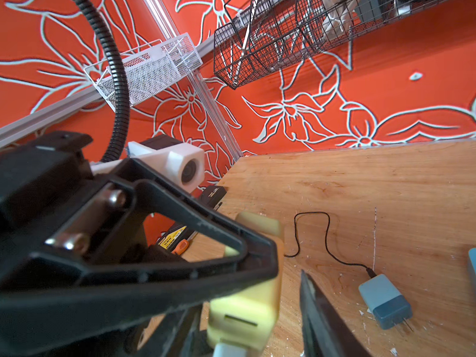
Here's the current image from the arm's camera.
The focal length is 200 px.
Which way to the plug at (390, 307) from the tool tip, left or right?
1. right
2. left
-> 1. right
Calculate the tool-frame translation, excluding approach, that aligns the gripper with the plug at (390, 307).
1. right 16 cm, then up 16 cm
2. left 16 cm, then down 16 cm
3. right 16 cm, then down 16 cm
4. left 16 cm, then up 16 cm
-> 3. right 16 cm, then down 16 cm
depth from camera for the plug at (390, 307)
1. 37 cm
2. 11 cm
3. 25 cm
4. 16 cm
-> 3. 25 cm
